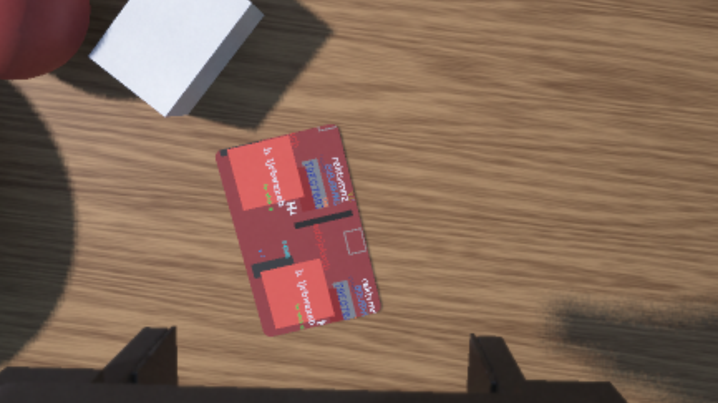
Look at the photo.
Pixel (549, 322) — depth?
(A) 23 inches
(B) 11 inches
B
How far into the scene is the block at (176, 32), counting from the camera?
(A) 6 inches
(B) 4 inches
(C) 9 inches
C
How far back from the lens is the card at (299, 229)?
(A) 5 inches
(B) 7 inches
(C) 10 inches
C
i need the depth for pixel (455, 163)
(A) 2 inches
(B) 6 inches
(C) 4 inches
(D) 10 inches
D
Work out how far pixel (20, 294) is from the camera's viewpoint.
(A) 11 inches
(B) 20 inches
A
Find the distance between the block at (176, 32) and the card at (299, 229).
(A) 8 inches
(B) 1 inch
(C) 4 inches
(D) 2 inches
C
